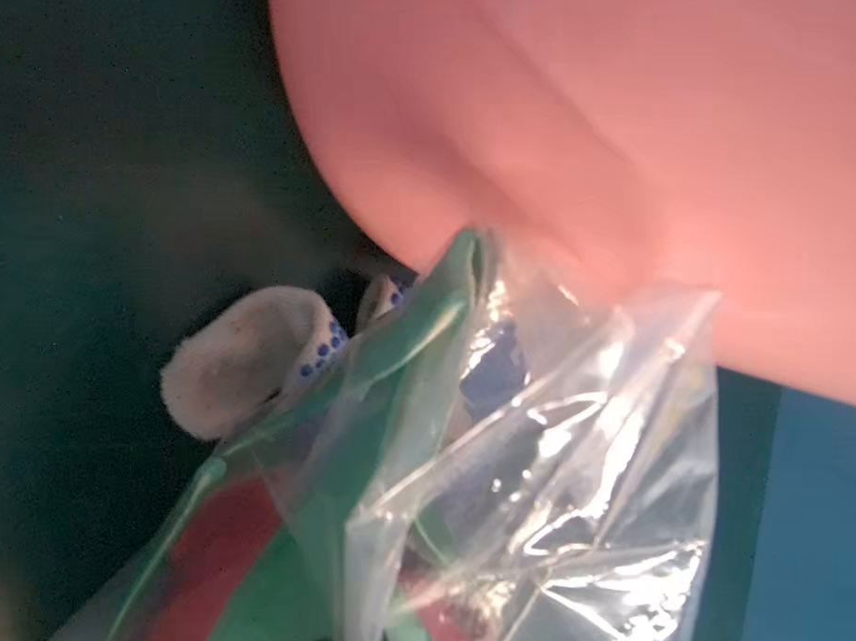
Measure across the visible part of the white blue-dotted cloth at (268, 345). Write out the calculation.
Actual size ≈ 5.0 cm
Endpoints: (170, 416), (325, 305)
Apparent size = √((325 − 170)² + (416 − 305)²) = 191 px
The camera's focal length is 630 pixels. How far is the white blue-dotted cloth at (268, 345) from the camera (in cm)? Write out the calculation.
Distance from the camera = focal length × actual size / apparent size = 630 × 5.0 / 191 = 16.5 cm
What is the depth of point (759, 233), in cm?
9.5
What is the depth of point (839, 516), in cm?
52.6
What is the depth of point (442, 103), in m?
0.119
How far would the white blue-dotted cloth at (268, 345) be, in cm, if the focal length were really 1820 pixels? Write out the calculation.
Distance from the camera = focal length × actual size / apparent size = 1820 × 5.0 / 191 = 47.6 cm
